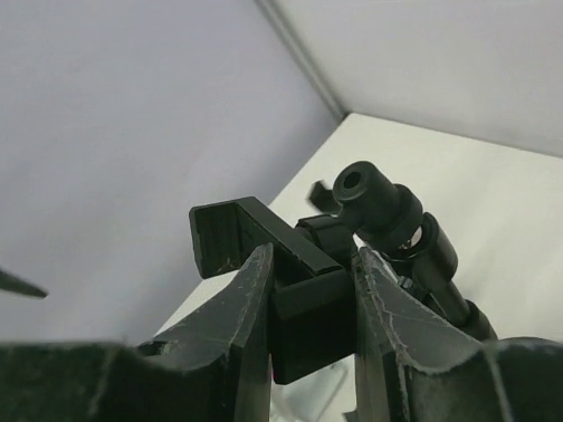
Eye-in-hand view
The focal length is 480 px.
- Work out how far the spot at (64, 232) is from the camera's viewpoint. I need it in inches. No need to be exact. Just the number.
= 31
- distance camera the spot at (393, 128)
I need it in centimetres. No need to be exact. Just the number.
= 85
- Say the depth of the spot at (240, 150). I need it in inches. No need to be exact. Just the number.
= 36
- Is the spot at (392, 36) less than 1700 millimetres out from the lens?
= Yes.
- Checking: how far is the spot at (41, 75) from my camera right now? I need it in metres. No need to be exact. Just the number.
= 0.72
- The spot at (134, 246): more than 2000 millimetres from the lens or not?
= No.
